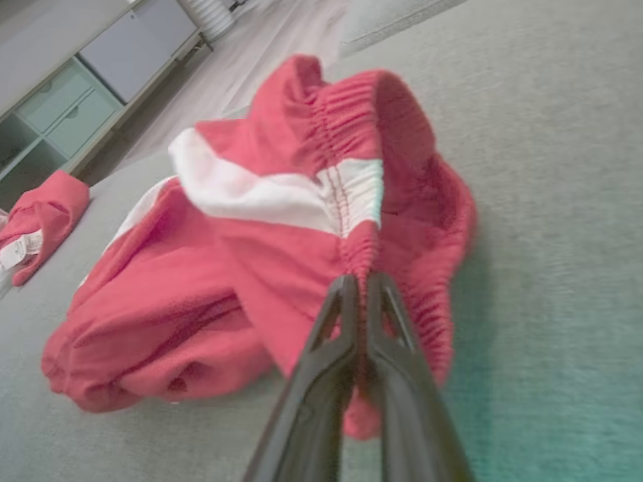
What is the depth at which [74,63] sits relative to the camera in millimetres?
2162

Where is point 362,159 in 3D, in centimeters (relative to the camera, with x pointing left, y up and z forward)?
(-1.3, 2.5, 12.9)

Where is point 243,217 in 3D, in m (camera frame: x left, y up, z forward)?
(0.026, 0.008, 0.145)

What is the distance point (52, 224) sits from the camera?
46.2 cm

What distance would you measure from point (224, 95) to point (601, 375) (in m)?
2.133

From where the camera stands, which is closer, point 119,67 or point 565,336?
point 565,336

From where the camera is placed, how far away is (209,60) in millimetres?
2856

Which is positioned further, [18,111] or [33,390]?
[18,111]

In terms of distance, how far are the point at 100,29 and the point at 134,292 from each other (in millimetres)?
2631

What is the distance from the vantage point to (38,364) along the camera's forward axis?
30.4 cm

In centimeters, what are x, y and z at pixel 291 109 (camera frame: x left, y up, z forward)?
(1.0, 4.5, 14.4)

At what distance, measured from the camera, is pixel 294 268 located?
5.18 inches

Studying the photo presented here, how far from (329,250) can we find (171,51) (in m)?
2.959

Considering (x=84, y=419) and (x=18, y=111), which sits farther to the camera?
(x=18, y=111)

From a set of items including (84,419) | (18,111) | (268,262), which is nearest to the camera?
(268,262)

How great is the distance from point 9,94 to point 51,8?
625 millimetres

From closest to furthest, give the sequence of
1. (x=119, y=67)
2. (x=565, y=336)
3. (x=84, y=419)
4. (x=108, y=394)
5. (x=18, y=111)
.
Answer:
(x=565, y=336) → (x=108, y=394) → (x=84, y=419) → (x=18, y=111) → (x=119, y=67)

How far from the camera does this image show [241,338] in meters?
0.162

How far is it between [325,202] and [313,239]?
0.040 feet

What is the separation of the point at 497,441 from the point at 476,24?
0.256 m

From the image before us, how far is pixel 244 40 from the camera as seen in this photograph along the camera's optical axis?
266.4 cm

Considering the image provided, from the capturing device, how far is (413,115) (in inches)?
5.59

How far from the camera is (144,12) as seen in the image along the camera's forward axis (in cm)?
256.2
